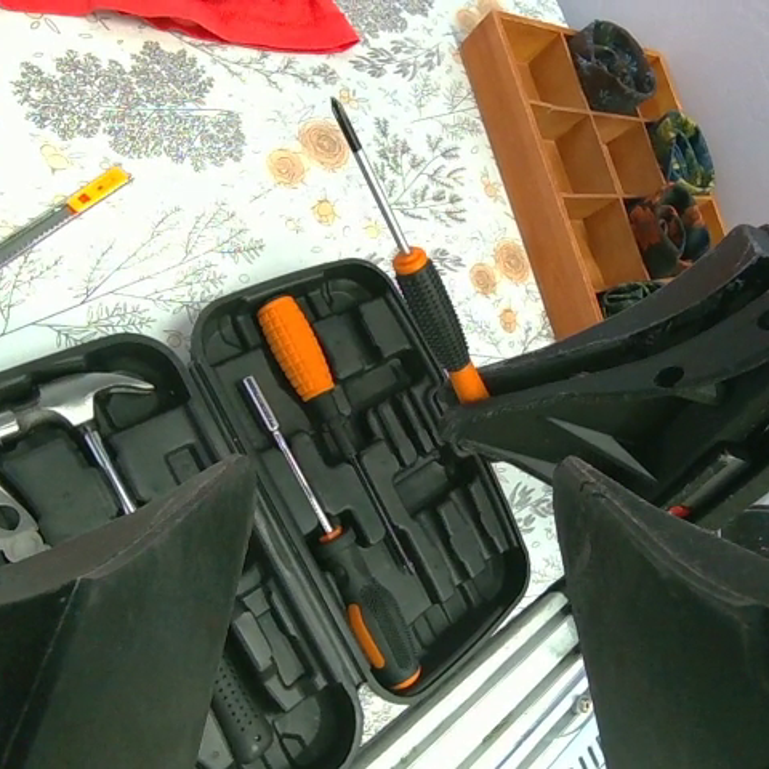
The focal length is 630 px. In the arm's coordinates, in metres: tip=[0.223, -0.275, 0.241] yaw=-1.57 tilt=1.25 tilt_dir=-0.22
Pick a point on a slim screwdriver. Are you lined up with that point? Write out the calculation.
Slim screwdriver: at (386, 641)
Spot straight below the gripper: (168, 538)
Error right in the picture ≈ 0.116 m
Error up in the picture ≈ -0.053 m
Picture right, in the arm's axes = (cos(yaw), sin(yaw)) = (cos(-1.57), sin(-1.57)) = (0.001, -1.000)
Picture up, in the arm's axes = (-sin(yaw), cos(yaw)) = (1.000, 0.001)
Move = error right · picture right + error up · picture up = 0.116 · (0.001, -1.000) + (-0.053) · (1.000, 0.001) = (-0.053, -0.116) m
New position = tip + move = (0.223, -0.275) + (-0.053, -0.116) = (0.170, -0.391) m
Distance to move = √((-0.053)² + (-0.116)²) = 0.128 m
Lined up (within 0.02 m)? 0.128 ≥ 0.02, so no
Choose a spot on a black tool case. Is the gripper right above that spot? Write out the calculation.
Black tool case: at (293, 649)
Spot straight below the gripper: (168, 538)
Error right in the picture ≈ 0.067 m
Error up in the picture ≈ -0.057 m
Picture right, in the arm's axes = (cos(yaw), sin(yaw)) = (cos(-1.57), sin(-1.57)) = (0.001, -1.000)
Picture up, in the arm's axes = (-sin(yaw), cos(yaw)) = (1.000, 0.001)
Move = error right · picture right + error up · picture up = 0.067 · (0.001, -1.000) + (-0.057) · (1.000, 0.001) = (-0.057, -0.067) m
New position = tip + move = (0.223, -0.275) + (-0.057, -0.067) = (0.166, -0.342) m
Distance to move = √((-0.057)² + (-0.067)²) = 0.088 m
Lined up (within 0.02 m)? 0.088 ≥ 0.02, so no
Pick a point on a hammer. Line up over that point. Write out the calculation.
Hammer: at (66, 401)
Spot straight below the gripper: (168, 538)
Error right in the picture ≈ -0.060 m
Error up in the picture ≈ 0.060 m
Picture right, in the arm's axes = (cos(yaw), sin(yaw)) = (cos(-1.57), sin(-1.57)) = (0.001, -1.000)
Picture up, in the arm's axes = (-sin(yaw), cos(yaw)) = (1.000, 0.001)
Move = error right · picture right + error up · picture up = -0.060 · (0.001, -1.000) + 0.060 · (1.000, 0.001) = (0.060, 0.060) m
New position = tip + move = (0.223, -0.275) + (0.060, 0.060) = (0.283, -0.215) m
Distance to move = √(0.060² + 0.060²) = 0.085 m
Lined up before the move (within 0.02 m)? 0.085 ≥ 0.02, so no
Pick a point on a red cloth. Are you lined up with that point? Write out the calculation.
Red cloth: at (276, 24)
Spot straight below the gripper: (168, 538)
Error right in the picture ≈ 0.027 m
Error up in the picture ≈ 0.361 m
Picture right, in the arm's axes = (cos(yaw), sin(yaw)) = (cos(-1.57), sin(-1.57)) = (0.001, -1.000)
Picture up, in the arm's axes = (-sin(yaw), cos(yaw)) = (1.000, 0.001)
Move = error right · picture right + error up · picture up = 0.027 · (0.001, -1.000) + 0.361 · (1.000, 0.001) = (0.361, -0.027) m
New position = tip + move = (0.223, -0.275) + (0.361, -0.027) = (0.584, -0.302) m
Distance to move = √(0.361² + (-0.027)²) = 0.362 m
Lined up (within 0.02 m)? 0.362 ≥ 0.02, so no
